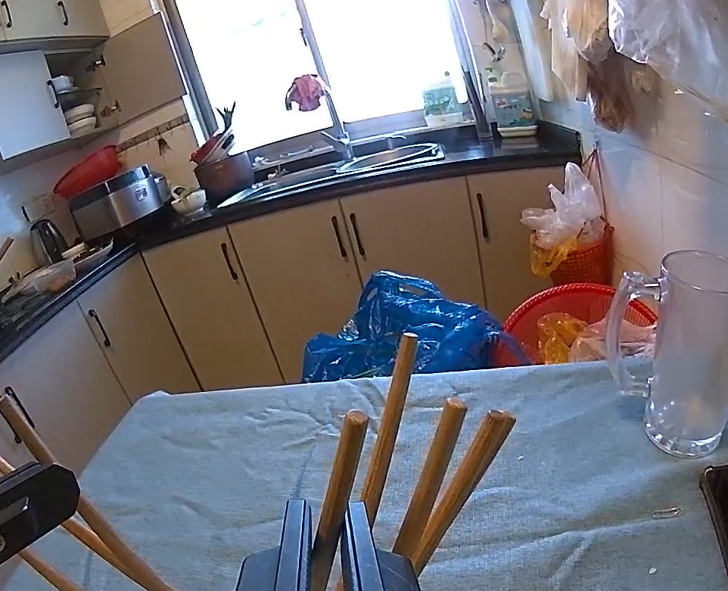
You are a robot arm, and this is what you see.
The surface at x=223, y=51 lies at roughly 1.77 m from the camera.
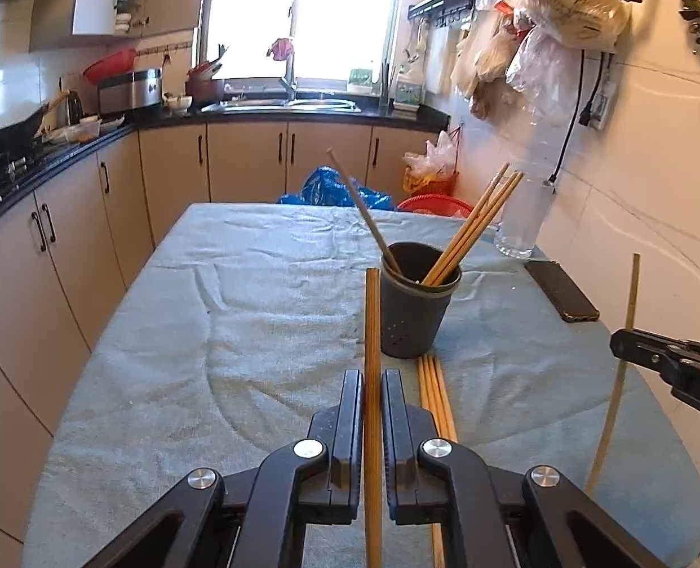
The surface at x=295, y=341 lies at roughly 0.37 m from the camera.
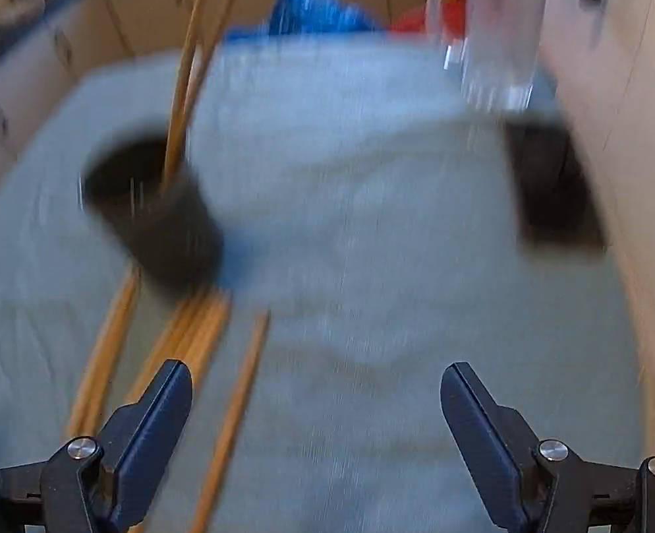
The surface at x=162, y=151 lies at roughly 0.26 m from the camera.
